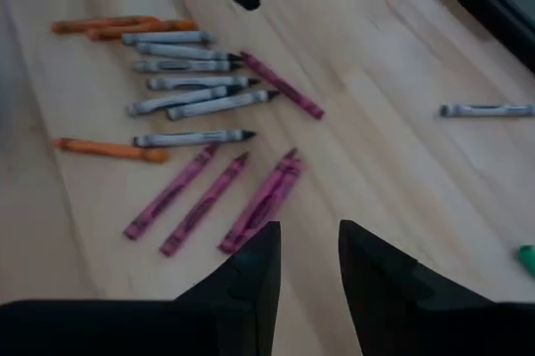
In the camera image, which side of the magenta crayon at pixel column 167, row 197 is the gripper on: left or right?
right
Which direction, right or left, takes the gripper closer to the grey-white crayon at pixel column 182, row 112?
left
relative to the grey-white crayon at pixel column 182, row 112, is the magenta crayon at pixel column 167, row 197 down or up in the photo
down
